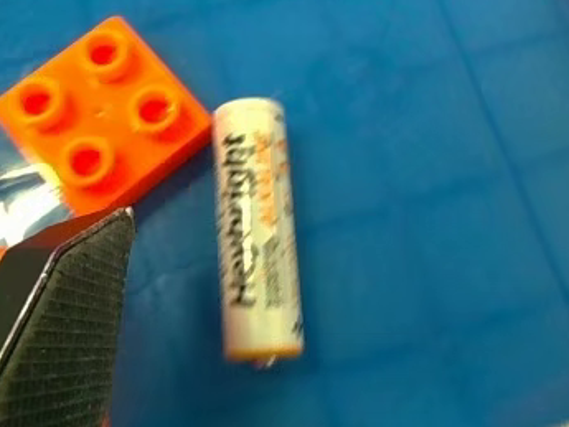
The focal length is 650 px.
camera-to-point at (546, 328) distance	13 centimetres
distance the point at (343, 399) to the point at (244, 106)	6 centimetres
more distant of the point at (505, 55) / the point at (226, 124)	the point at (505, 55)
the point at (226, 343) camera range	12 centimetres
